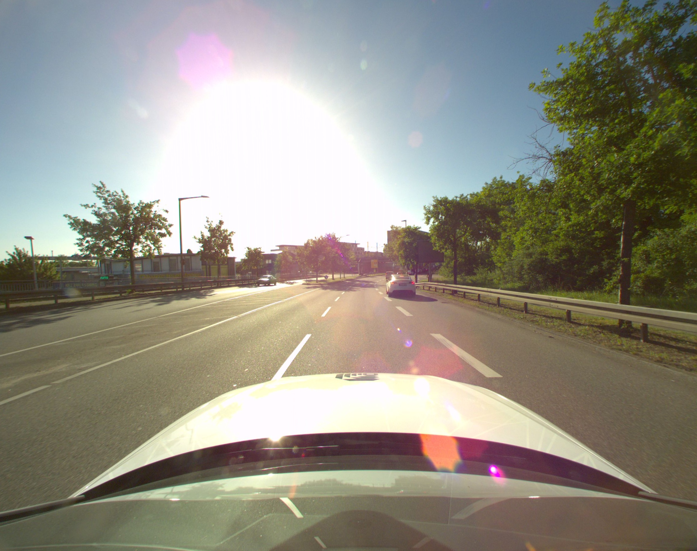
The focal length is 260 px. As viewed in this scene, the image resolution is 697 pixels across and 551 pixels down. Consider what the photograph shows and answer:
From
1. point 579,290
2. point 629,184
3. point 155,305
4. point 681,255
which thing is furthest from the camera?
point 579,290

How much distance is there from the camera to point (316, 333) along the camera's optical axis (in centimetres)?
705

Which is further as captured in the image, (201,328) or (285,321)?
(285,321)

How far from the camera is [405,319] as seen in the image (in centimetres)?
910

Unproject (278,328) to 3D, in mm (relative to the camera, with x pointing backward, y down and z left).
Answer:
(-7715, 1583, 2227)

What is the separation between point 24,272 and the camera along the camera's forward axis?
1190 inches

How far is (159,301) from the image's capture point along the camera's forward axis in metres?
16.1

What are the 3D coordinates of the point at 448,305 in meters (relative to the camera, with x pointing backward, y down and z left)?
(-13.29, 1.59, -4.83)

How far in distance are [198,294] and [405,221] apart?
25152 mm

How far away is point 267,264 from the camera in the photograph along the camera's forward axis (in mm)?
72830

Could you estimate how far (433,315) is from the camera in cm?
998

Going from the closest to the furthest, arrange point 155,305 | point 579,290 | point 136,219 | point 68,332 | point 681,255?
point 68,332 → point 681,255 → point 155,305 → point 579,290 → point 136,219

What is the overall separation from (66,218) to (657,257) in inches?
1254

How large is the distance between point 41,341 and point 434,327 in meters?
10.2

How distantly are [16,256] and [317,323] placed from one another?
44.6m

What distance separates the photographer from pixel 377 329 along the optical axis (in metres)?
7.55

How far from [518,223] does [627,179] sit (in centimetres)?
2376

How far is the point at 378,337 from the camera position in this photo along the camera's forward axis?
257 inches

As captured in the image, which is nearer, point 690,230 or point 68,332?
point 68,332

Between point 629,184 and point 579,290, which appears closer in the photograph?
point 629,184

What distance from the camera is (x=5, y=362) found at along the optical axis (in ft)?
16.0

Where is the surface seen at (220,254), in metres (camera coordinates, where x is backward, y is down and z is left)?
(-30.58, -2.20, 15.57)

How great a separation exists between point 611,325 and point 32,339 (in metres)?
14.4
